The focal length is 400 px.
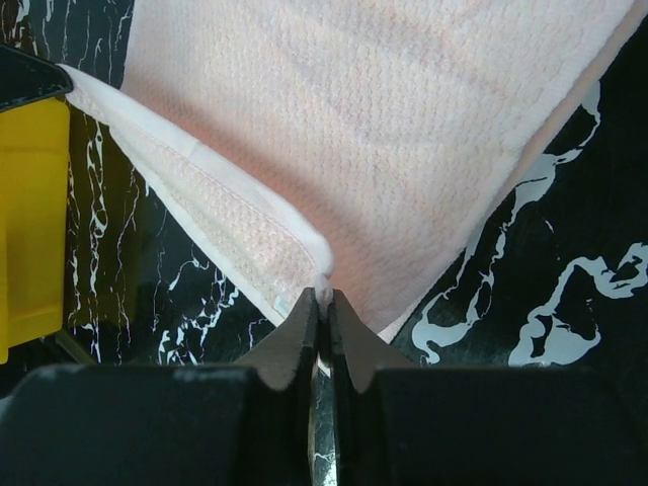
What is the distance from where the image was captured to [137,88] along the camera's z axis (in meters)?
0.25

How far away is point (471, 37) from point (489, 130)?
0.03 m

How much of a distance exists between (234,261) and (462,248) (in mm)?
113

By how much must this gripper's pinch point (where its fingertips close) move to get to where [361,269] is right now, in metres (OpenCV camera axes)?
(0.016, -0.010, 0.023)

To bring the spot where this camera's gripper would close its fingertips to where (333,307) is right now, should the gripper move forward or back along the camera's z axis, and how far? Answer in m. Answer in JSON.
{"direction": "back", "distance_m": 0.024}

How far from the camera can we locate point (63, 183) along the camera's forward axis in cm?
33.8

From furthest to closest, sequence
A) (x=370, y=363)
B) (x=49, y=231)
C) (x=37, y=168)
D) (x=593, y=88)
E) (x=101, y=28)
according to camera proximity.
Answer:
(x=49, y=231) → (x=37, y=168) → (x=101, y=28) → (x=593, y=88) → (x=370, y=363)

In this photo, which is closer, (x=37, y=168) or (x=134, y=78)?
(x=134, y=78)

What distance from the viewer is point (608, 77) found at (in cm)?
12.4

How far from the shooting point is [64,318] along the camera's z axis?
390 millimetres

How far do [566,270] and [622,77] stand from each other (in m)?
0.06

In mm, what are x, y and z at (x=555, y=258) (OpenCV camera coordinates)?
(81, 4, 139)

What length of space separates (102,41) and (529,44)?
0.29 m

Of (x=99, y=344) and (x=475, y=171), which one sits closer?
(x=475, y=171)

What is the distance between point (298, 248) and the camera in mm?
170

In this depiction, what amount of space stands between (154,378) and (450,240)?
0.14 metres

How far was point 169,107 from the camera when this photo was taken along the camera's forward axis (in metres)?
0.23

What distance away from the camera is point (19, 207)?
0.31 m

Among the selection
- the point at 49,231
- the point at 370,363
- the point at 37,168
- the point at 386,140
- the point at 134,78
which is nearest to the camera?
the point at 370,363

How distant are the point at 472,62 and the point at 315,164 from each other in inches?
2.98

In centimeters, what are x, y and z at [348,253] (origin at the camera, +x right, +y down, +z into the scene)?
(0.9, 0.3, 17.4)

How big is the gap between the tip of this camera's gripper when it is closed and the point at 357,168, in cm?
5.8

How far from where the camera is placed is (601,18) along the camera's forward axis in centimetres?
12.0

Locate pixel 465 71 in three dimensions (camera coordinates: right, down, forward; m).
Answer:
(0.048, -0.062, 0.139)

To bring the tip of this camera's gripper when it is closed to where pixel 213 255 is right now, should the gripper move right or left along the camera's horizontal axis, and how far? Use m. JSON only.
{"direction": "left", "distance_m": 0.064}

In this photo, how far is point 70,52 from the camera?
311mm

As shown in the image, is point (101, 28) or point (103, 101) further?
point (101, 28)
